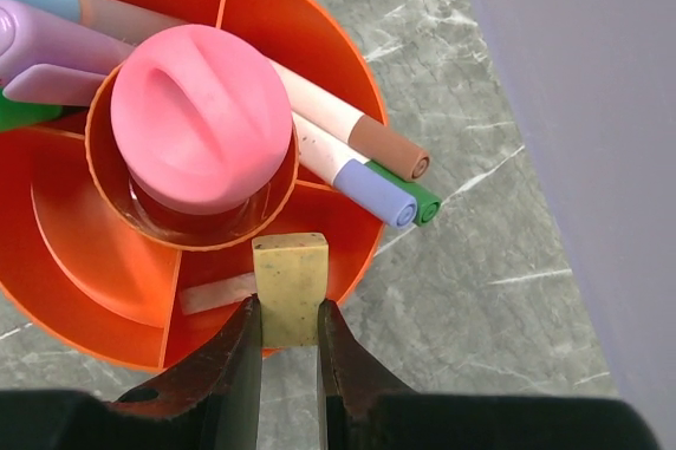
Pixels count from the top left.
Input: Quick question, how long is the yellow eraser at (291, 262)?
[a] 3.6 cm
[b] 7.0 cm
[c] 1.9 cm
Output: a
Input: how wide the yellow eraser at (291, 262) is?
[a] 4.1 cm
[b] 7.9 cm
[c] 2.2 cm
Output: c
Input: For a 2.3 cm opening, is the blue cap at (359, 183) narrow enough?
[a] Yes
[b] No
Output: a
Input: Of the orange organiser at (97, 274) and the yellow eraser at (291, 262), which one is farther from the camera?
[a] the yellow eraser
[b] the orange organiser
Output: b
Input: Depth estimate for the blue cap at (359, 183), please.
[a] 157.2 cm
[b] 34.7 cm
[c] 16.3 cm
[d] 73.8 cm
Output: c
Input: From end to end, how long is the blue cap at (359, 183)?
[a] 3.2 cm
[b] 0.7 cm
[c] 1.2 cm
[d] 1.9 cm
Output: a
